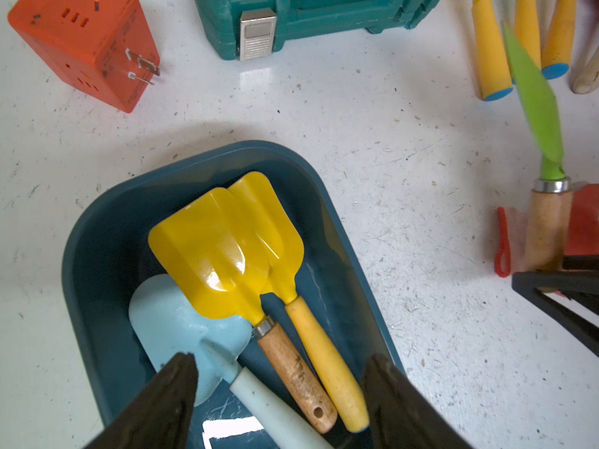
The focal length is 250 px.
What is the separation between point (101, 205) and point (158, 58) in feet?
0.498

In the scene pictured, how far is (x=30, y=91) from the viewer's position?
0.194 meters

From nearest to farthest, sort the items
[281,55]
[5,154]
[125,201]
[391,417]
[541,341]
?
[391,417]
[125,201]
[5,154]
[281,55]
[541,341]

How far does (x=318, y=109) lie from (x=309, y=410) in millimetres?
249

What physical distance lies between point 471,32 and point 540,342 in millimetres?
341

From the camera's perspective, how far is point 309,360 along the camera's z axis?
0.216 meters

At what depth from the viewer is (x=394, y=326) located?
0.793 ft

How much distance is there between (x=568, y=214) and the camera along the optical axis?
20.1cm

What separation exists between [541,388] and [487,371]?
63 mm

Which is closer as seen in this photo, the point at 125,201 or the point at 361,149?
the point at 125,201

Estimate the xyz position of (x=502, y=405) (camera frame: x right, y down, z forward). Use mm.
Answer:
(192, 162, 255)

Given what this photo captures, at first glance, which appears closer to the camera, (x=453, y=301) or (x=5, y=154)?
(x=5, y=154)

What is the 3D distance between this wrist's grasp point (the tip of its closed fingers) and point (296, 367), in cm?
10.9

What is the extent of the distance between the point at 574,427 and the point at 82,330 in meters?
0.438

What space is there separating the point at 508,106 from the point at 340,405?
363 millimetres

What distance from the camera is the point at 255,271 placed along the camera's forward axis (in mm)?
200

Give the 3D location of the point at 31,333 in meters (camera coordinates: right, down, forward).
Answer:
(-0.199, 0.076, 0.170)

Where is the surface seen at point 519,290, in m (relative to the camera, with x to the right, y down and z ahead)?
(0.180, 0.051, 0.222)

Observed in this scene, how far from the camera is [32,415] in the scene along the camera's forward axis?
163 mm

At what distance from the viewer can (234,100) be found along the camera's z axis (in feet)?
0.777

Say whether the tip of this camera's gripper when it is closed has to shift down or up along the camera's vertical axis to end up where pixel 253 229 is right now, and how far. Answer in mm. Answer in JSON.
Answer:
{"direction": "up", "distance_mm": 47}

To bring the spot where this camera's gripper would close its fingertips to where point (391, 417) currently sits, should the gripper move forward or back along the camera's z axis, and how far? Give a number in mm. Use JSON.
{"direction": "back", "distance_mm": 18}

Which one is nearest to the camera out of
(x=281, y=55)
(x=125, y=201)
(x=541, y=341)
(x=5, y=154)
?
(x=125, y=201)

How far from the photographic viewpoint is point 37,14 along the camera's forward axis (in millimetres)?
150

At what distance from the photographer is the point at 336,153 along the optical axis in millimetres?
255

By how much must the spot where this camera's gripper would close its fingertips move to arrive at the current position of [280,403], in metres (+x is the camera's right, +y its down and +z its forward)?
(-0.008, 0.076, 0.093)

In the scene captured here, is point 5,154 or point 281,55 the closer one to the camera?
point 5,154
